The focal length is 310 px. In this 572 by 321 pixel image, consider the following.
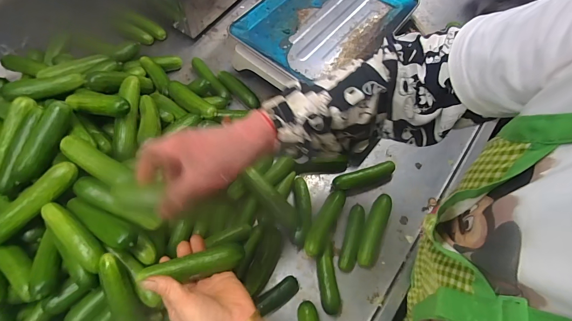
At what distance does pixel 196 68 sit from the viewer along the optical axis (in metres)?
0.646

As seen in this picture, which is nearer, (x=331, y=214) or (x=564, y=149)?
(x=564, y=149)

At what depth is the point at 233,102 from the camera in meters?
0.641

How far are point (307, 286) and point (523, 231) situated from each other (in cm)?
36.1

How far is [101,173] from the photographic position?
417mm

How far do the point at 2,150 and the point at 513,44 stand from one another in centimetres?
60.5

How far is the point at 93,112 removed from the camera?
463mm

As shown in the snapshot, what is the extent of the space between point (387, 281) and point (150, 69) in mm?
575

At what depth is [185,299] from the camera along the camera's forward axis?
31.3cm

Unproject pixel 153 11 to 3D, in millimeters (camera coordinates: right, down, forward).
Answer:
(-290, -326, 681)

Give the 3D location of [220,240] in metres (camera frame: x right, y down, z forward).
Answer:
(-0.098, 0.121, 0.470)

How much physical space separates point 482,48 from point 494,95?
4.3cm

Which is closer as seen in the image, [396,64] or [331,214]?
[396,64]

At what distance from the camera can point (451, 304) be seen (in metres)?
0.252

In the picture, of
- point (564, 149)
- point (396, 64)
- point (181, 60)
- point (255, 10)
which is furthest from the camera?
point (181, 60)

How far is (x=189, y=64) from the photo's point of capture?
65.8cm

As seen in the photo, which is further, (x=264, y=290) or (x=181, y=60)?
(x=181, y=60)

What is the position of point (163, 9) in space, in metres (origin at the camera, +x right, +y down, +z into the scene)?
(-0.262, -0.325, 0.668)

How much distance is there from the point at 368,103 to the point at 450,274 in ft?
0.613

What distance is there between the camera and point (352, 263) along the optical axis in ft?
1.686

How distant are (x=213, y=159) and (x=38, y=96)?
37.4 cm

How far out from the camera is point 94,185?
0.417 metres

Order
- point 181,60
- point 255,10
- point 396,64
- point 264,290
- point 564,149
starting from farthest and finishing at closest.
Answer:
point 181,60 > point 255,10 > point 264,290 > point 396,64 > point 564,149
